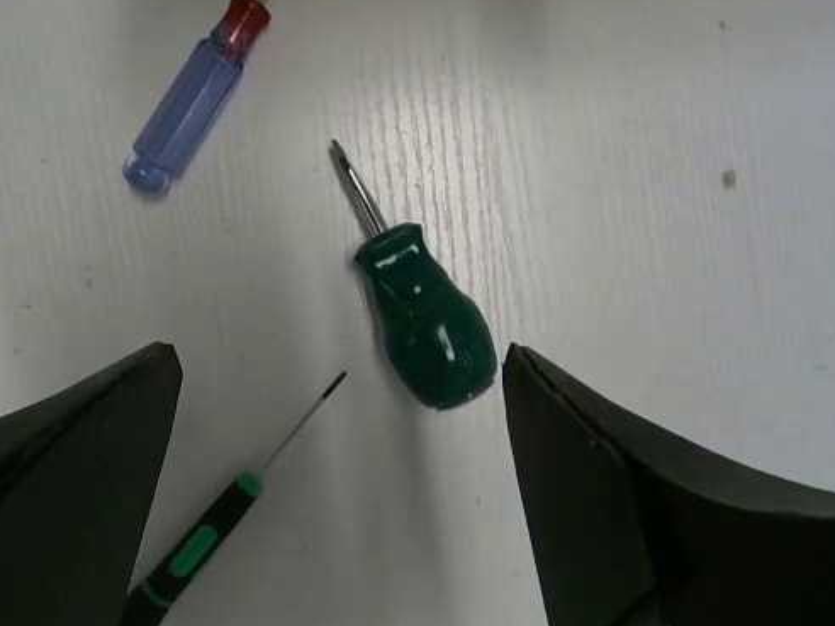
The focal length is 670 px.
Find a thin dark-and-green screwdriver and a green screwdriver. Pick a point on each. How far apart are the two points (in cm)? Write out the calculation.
Thin dark-and-green screwdriver: pixel (153, 596), depth: about 22.5 cm
Green screwdriver: pixel (437, 336), depth: about 20.9 cm
Difference across the image: about 13.1 cm
Depth difference = 22.5 - 20.9 = 1.6 cm
Straight-line distance = sqrt(difference across the image^2 + depth difference^2) = sqrt(13.1^2 + 1.6^2) = 13.2 cm
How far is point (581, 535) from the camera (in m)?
0.10
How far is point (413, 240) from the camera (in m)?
0.21
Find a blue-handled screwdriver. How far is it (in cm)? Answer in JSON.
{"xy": [172, 134], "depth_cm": 21.8}
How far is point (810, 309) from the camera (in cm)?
24.3
